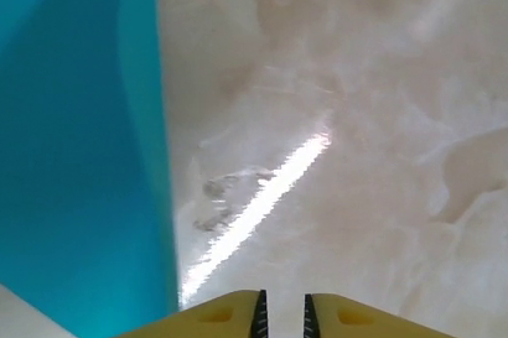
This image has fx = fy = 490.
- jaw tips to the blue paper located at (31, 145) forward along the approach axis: 4.4 centimetres
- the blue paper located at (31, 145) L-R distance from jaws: 6.7 centimetres to the left
